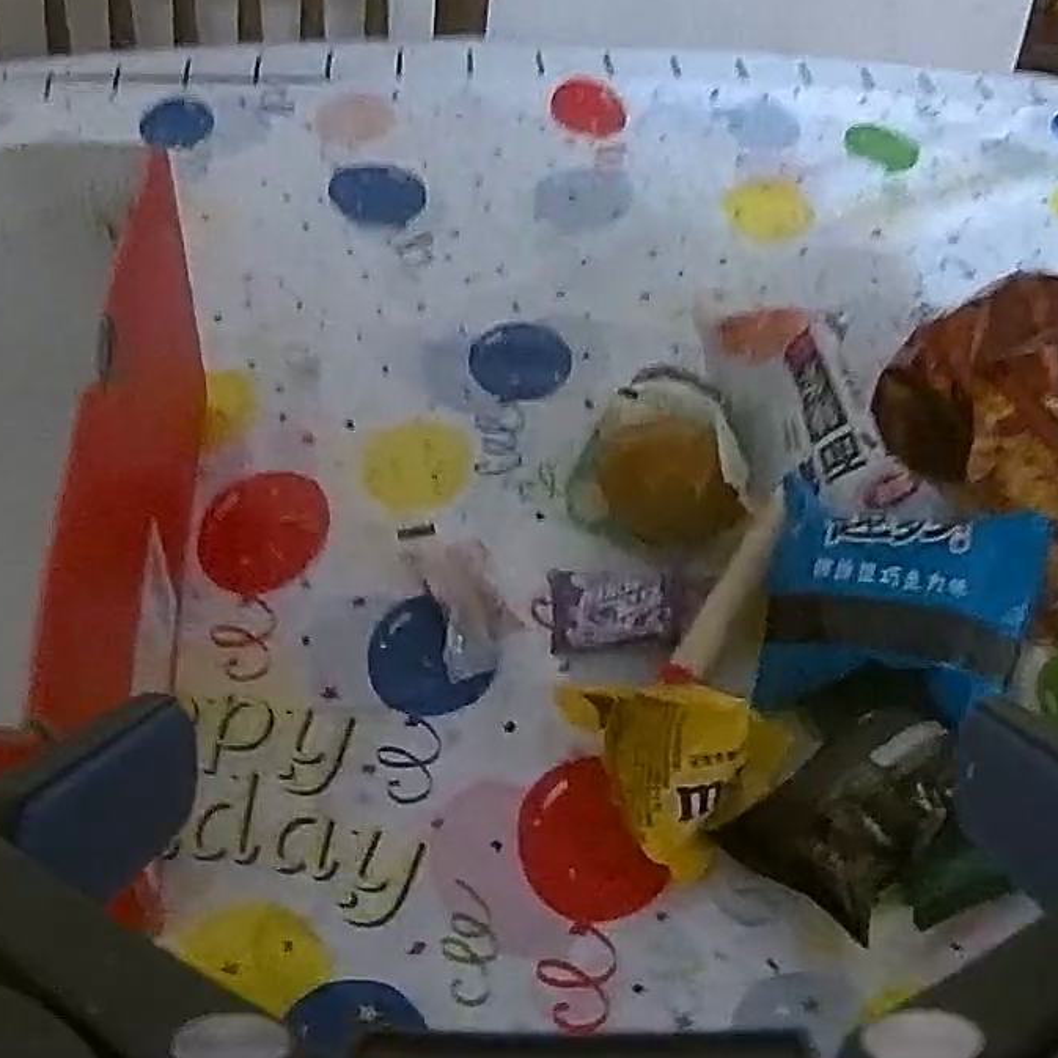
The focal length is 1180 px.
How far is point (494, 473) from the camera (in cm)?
39.1
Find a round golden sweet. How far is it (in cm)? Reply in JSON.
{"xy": [661, 470], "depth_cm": 35.8}
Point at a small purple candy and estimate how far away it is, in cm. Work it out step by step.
Position in the image: (607, 610)
Edges: (547, 611), (688, 617)
Size in the image = sqrt((688 - 547)^2 + (617 - 611)^2) = 141 px
Real size: about 4.2 cm
Depth = focal length * real size / size in the image = 1180 * 4.2 / 141 = 35.1 cm
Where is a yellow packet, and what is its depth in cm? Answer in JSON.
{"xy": [687, 766], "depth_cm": 28.4}
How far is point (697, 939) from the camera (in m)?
0.277
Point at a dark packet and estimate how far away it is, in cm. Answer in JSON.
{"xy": [862, 813], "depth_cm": 27.5}
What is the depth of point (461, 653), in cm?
32.5
